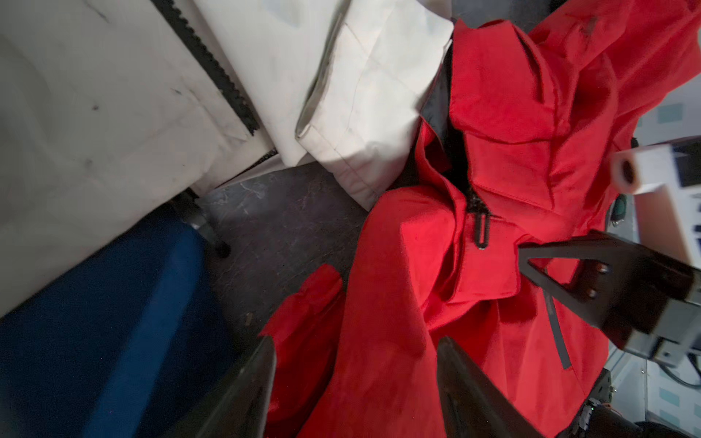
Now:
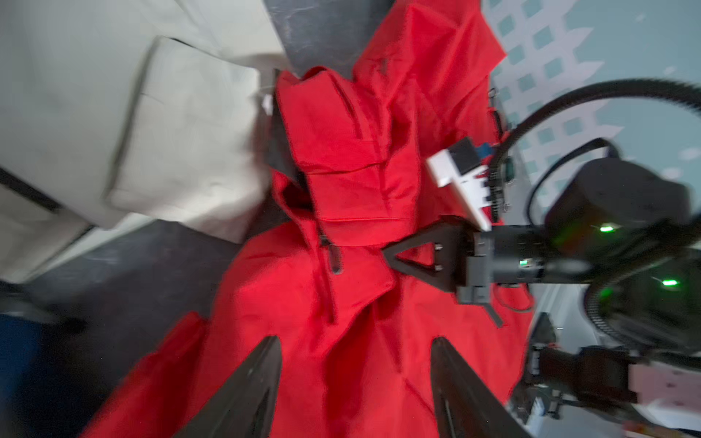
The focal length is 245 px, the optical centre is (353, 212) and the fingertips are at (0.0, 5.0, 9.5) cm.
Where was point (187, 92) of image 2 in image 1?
[379, 32]
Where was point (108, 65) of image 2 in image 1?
out of view
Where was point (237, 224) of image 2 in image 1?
[375, 191]
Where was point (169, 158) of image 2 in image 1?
[349, 101]
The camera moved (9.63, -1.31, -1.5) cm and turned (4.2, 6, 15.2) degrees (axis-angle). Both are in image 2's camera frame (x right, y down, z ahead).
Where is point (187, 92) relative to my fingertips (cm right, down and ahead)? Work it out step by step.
Same point in image 1: (379, 32)
Lens distortion: small
Corrected for the turn = (379, 32) rotated by (-4.2, -6, -15.2) degrees = (309, 60)
Disparity in x = 309 − 187 = 122 px
Pixels from centre = 309 − 353 = -44 px
Depth = (focal length × move right − pixels from centre × move ahead) ÷ disparity = (245 × 9.63 − (-44) × (-1.5)) ÷ 122 = (2359.35 − 66) ÷ 122 = 2293.35 ÷ 122 = 18.8 cm
Right of the camera ≈ -12.8 cm
Down from the camera ≈ -8.6 cm
From the fingertips = (right, down, depth) − fingertips = (-12.8, -8.6, 18.8) − (0.0, 5.0, 9.5) = (-12.8, -13.6, 9.3) cm
Between the fingers? no
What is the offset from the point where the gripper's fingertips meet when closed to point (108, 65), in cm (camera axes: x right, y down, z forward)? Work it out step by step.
Same point in image 1: out of view, so can't triangulate
Estimated depth ≈ 15.2 cm
Right of the camera ≈ -15.3 cm
Down from the camera ≈ -8.6 cm
From the fingertips = (right, down, depth) − fingertips = (-15.3, -8.6, 15.2) − (0.0, 5.0, 9.5) = (-15.3, -13.6, 5.7) cm
Between the fingers? no
